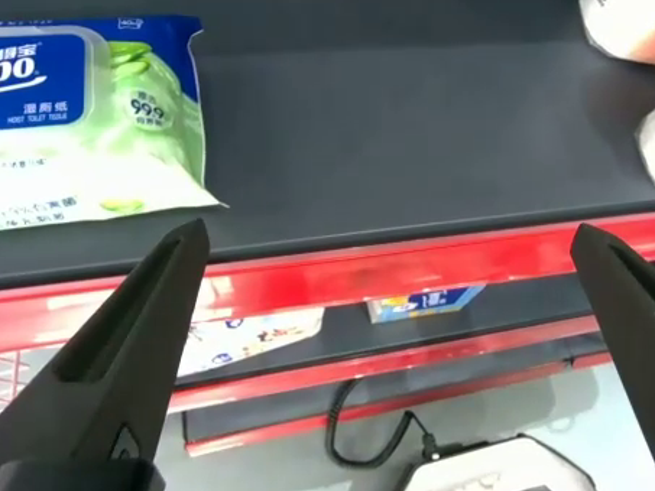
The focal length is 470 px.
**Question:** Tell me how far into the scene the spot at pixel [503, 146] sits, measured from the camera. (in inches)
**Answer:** 12

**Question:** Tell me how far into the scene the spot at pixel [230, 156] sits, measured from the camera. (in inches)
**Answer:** 11

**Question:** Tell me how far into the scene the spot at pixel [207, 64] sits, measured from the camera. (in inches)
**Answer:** 13

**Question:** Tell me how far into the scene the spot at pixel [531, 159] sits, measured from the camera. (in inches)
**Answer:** 12

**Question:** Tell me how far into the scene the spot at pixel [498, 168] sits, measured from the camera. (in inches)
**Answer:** 12

